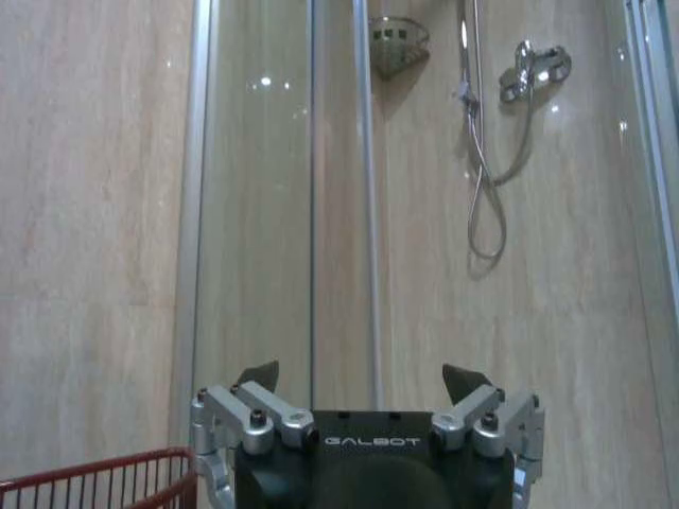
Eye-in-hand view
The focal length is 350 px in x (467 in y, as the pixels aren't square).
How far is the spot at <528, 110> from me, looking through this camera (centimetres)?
Approx. 116.7 cm
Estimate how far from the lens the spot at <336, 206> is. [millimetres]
Approx. 544 mm
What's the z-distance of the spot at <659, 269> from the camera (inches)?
Approx. 32.9 in
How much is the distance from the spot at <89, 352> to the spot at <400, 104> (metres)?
Approx. 1.264 m
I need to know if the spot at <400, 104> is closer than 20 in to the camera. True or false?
False
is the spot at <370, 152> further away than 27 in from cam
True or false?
False
